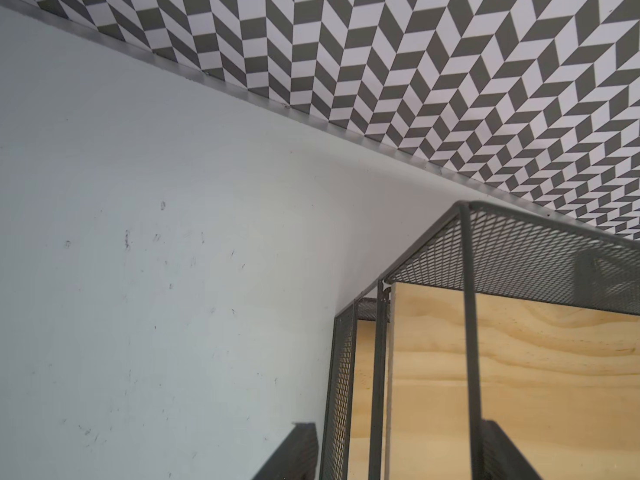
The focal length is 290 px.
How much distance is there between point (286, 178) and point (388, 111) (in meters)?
0.146

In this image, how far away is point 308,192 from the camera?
0.359 metres

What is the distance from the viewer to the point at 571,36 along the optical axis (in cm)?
23.7

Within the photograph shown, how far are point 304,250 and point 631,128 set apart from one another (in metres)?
0.408

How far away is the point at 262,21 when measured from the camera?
30.8 cm

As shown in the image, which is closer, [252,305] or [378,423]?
[378,423]

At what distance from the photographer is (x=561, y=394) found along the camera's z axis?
170 mm

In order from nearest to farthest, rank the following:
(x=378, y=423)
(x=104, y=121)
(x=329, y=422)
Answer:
1. (x=378, y=423)
2. (x=329, y=422)
3. (x=104, y=121)

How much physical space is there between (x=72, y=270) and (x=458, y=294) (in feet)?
1.070

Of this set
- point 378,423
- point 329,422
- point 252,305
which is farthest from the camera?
point 252,305

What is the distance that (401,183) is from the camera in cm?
39.2

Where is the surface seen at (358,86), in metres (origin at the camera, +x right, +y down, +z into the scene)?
(0.048, -0.162, 0.337)

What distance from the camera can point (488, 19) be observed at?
247 mm

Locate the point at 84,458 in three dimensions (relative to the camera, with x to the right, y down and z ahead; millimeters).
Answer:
(-182, 163, 260)

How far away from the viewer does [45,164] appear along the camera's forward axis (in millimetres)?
322

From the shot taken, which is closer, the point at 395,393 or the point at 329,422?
the point at 395,393

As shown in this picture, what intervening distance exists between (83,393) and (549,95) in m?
0.515

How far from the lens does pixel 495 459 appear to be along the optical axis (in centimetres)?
6.2

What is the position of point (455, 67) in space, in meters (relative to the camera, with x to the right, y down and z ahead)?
(0.141, -0.166, 0.289)

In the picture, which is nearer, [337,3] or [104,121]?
[337,3]

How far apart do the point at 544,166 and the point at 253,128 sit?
39.5 cm

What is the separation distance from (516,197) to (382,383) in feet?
1.391

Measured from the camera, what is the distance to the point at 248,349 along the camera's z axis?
299 millimetres
